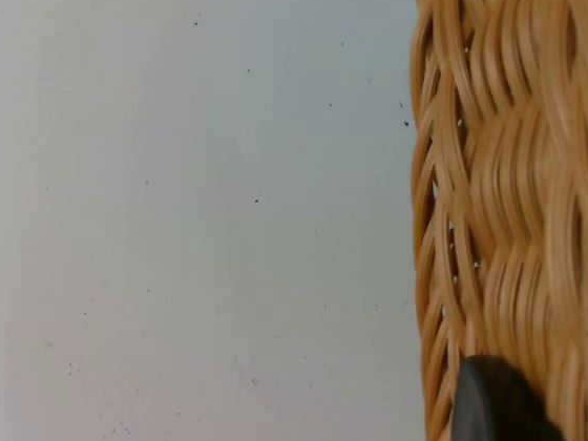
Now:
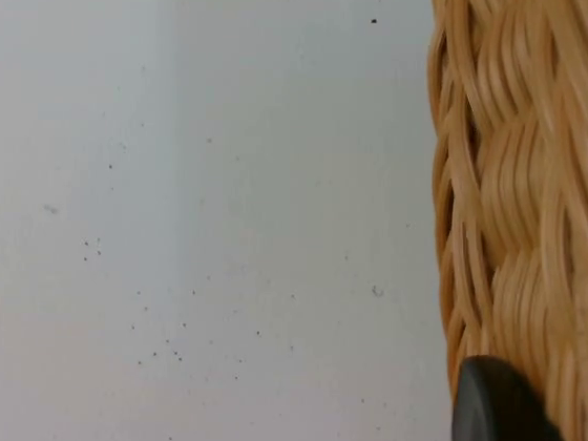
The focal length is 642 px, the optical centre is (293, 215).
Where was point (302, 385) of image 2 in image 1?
[206, 440]
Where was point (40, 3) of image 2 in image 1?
[41, 203]
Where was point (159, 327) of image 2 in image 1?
[116, 409]
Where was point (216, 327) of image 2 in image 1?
[152, 407]
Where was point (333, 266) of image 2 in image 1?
[227, 363]
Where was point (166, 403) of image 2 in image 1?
out of view
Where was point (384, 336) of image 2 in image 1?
[259, 406]
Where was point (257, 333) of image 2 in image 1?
[178, 409]
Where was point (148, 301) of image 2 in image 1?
[110, 393]
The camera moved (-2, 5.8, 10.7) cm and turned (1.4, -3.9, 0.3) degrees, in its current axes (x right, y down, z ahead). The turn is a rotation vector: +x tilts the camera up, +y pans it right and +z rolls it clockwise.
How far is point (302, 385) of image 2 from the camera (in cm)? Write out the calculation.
Match in image 1: (206, 440)
Lens distortion: small
Corrected for the turn = (206, 440) rotated by (-1.4, 3.9, -0.3) degrees = (251, 457)
Shift in y = 457 − 385 = 72 px
Pixels from centre = 457 − 215 = 242 px
Depth = (focal length × move down − pixels from centre × move ahead) ÷ shift = (642 × 5.8 − 242 × 10.7) ÷ 72 = (3723.6 − 2589.4) ÷ 72 = 1134.2 ÷ 72 = 15.8 cm
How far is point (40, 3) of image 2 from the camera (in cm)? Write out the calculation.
Match in image 1: (41, 203)
Lens distortion: small
Corrected for the turn = (41, 203) rotated by (-1.4, 3.9, -0.3) degrees = (90, 220)
Shift in y = 220 − 3 = 217 px
Pixels from centre = 220 − 215 = 5 px
Depth = (focal length × move down − pixels from centre × move ahead) ÷ shift = (642 × 5.8 − 5 × 10.7) ÷ 217 = (3723.6 − 53.5) ÷ 217 = 3670.1 ÷ 217 = 16.9 cm
